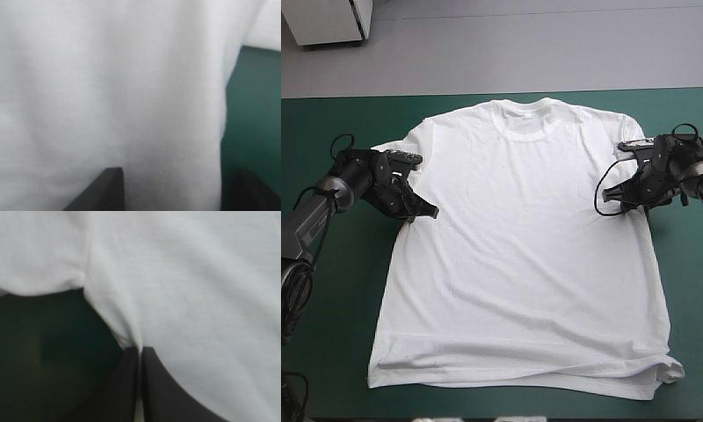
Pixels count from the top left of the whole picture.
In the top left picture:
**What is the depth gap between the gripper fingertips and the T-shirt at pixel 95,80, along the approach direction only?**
1.1cm

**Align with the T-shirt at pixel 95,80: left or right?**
left

